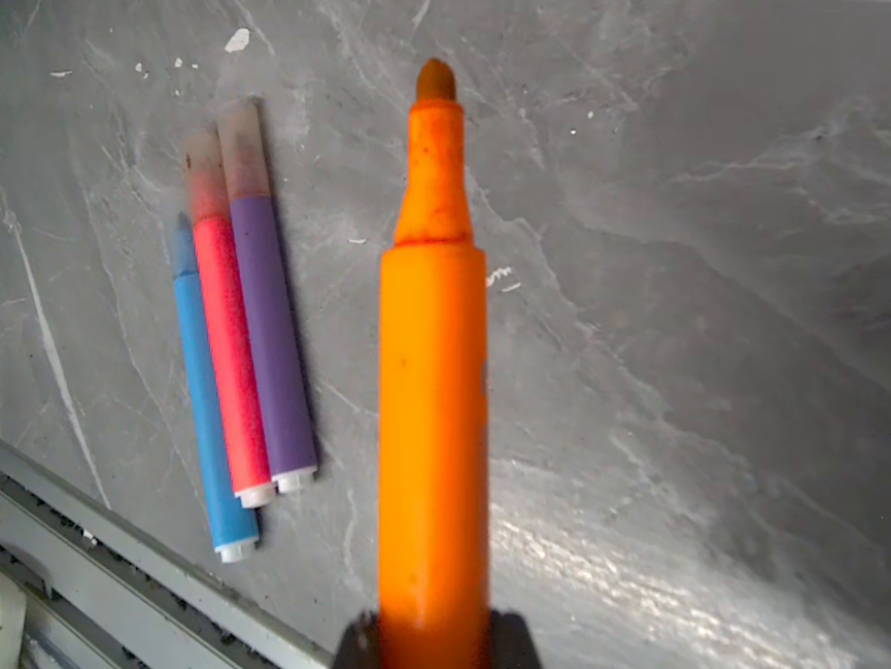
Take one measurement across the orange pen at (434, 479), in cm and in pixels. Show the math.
Actual span ≈ 1.4 cm
Edge pixels: (379, 479), (487, 479)
Apparent span = 487 - 379 = 108 px
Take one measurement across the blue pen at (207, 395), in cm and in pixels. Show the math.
Actual span ≈ 11.9 cm
Edge pixels: (174, 228), (240, 559)
Apparent span = √((240 - 174)² + (559 - 228)²) = 338 px
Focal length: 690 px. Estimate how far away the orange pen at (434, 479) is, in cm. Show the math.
Distance = focal length · actual span / apparent span = 690 · 1.4 / 108 = 8.9 cm
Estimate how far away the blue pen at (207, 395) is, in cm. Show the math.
Distance = focal length · actual span / apparent span = 690 · 11.9 / 338 = 24.3 cm
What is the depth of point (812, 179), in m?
0.167
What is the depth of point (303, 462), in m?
0.230
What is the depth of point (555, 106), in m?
0.204
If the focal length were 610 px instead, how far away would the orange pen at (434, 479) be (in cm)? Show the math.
Distance = focal length · actual span / apparent span = 610 · 1.4 / 108 = 7.9 cm
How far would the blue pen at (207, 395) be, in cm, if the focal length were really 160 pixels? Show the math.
Distance = focal length · actual span / apparent span = 160 · 11.9 / 338 = 5.6 cm
